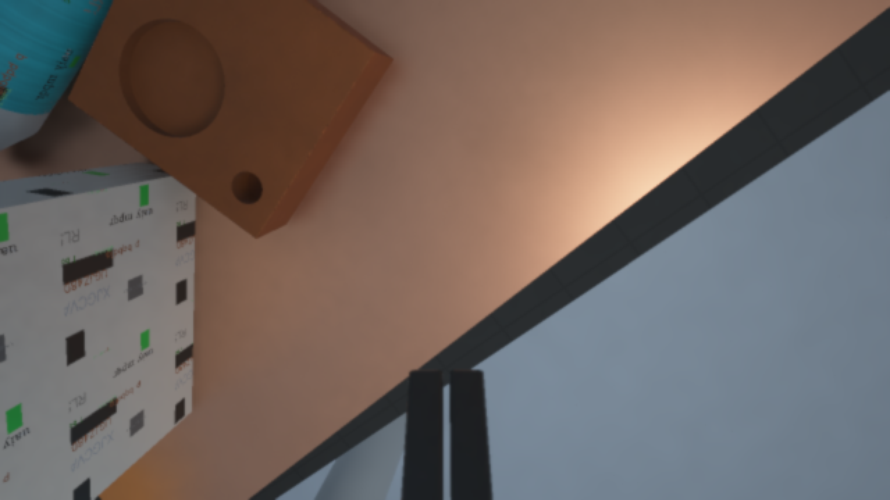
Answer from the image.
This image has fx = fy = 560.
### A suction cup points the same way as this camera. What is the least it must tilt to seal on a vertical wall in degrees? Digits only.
73

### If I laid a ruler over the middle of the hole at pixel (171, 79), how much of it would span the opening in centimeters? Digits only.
5.0

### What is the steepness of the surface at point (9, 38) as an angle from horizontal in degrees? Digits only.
35

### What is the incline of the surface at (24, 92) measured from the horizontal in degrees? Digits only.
67

